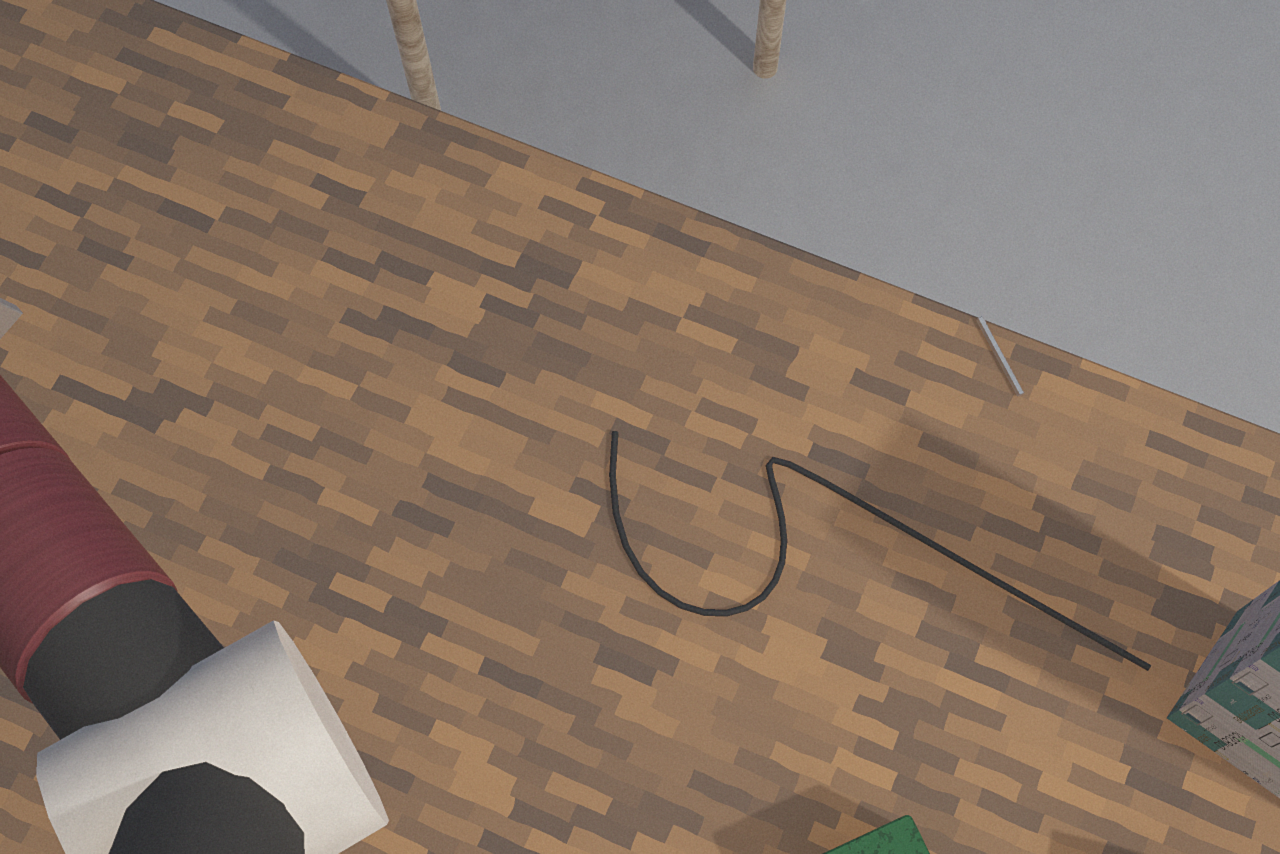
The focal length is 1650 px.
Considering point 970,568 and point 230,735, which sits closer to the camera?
point 230,735

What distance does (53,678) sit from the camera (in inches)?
21.45

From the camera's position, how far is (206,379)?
0.897 m

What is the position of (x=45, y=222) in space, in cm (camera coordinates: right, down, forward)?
(-33.5, -11.5, 93.1)

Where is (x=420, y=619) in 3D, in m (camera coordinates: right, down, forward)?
(-0.113, 0.099, 0.850)

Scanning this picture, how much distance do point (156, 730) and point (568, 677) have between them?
34.2 cm

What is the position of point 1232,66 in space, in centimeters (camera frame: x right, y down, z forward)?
(66.7, -40.6, 185.9)

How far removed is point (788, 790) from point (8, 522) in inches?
16.20

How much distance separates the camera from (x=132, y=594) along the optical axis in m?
0.558

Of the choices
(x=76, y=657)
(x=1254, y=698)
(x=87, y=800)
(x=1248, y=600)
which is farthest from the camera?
(x=1248, y=600)

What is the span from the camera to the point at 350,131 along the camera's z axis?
950 mm

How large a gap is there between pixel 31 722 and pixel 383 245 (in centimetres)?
31.3

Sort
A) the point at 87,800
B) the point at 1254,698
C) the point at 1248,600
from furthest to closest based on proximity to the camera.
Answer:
the point at 1248,600
the point at 1254,698
the point at 87,800

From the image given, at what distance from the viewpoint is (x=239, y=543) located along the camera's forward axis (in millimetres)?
865

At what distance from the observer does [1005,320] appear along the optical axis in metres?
1.752

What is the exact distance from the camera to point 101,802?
1.664 feet

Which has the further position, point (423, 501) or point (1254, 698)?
point (423, 501)

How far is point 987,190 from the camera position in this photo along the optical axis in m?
1.806

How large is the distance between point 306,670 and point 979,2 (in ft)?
5.006

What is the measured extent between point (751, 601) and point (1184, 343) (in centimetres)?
104.7

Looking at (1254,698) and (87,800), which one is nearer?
(87,800)

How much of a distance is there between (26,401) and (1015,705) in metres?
0.547

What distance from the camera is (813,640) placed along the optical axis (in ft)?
2.772
